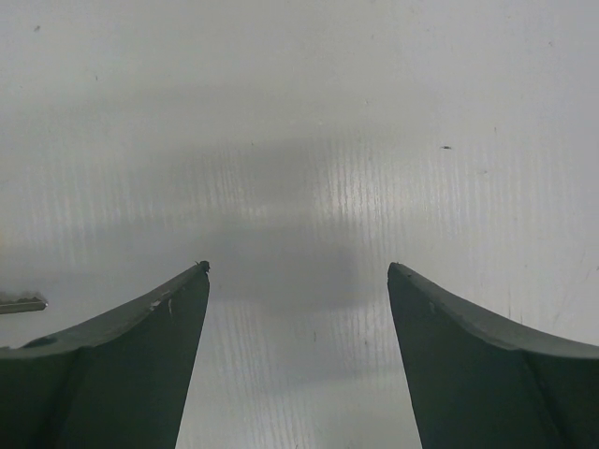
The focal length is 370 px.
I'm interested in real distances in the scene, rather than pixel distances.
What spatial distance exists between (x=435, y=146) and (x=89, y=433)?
0.633 ft

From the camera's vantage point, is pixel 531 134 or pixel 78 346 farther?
pixel 531 134

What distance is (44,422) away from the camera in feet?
0.19

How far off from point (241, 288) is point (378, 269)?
7.6 centimetres

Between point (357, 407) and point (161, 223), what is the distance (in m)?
0.15

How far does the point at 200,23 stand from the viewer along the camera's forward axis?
0.620 ft

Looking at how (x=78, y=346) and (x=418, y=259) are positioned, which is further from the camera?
(x=418, y=259)

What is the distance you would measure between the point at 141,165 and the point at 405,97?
0.15 m

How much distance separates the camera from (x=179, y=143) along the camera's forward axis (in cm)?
19.1

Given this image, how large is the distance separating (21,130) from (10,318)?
100mm

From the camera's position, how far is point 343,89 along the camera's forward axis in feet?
0.64

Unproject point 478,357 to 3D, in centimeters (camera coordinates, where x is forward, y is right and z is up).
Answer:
(7.3, 3.7, -2.7)

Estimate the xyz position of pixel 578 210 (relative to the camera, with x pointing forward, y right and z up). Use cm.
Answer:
(20.3, 16.0, 0.9)

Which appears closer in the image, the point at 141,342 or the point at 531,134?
the point at 141,342

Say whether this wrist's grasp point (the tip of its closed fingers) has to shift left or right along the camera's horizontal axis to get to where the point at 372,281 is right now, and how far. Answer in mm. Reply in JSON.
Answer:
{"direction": "right", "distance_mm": 42}

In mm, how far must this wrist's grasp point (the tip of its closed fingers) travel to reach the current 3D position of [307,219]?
52

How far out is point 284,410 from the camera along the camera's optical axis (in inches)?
7.91

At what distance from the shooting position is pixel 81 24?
186mm

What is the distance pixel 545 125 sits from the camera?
0.20m

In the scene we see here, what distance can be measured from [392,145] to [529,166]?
8.0 centimetres

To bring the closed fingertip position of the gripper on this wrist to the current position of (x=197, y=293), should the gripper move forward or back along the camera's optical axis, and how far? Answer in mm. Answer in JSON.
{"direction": "back", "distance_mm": 18}

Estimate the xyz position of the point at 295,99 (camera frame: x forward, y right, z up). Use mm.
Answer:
(193, -2, 68)

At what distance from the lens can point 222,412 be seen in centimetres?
19.9

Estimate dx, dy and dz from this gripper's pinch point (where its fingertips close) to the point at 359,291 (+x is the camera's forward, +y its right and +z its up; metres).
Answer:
(0.050, 0.035, -0.018)

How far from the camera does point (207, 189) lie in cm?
19.3
